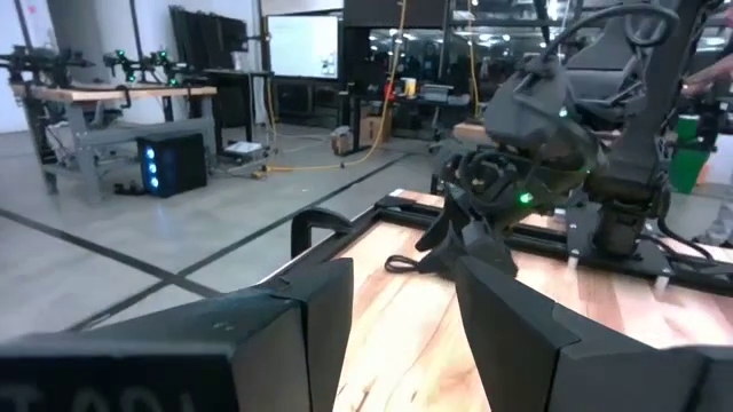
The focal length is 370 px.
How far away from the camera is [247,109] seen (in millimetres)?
4491

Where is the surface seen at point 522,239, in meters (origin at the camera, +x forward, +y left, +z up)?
(0.576, -0.238, -0.047)

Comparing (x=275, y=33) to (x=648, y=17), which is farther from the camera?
(x=275, y=33)

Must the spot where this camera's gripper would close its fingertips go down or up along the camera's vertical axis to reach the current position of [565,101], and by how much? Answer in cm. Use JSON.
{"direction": "up", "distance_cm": 10.3}

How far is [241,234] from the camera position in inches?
99.73

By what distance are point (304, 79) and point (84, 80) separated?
8.461ft

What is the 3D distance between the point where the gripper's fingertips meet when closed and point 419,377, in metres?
0.26

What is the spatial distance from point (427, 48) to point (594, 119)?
180.65 inches

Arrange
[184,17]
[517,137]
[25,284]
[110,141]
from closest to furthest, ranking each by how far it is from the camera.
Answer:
[517,137]
[25,284]
[110,141]
[184,17]

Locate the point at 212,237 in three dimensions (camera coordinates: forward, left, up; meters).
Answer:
(2.480, 1.058, -0.187)

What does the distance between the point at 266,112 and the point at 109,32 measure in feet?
6.54

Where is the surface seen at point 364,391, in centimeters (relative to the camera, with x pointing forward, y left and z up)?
(31.1, 0.5, -15.4)

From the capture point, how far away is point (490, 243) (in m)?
0.32

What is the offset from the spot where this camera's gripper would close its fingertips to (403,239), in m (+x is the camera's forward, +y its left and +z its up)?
(0.487, -0.044, -0.029)

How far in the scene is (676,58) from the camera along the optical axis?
0.40 meters

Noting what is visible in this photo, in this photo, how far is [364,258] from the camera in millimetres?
531

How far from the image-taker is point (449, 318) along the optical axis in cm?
40.9

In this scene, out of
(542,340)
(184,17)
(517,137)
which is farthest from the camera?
(184,17)

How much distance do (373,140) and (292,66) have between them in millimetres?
1535

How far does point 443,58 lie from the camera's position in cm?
442.1

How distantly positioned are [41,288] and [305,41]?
4.22 metres

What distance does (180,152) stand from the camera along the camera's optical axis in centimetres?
315.4

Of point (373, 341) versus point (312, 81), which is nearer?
point (373, 341)

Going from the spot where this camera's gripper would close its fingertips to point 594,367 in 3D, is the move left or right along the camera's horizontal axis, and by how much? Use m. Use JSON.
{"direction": "right", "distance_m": 0.021}

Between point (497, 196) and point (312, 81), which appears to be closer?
point (497, 196)

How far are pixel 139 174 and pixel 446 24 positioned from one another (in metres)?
3.64

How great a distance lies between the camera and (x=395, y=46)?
4542mm
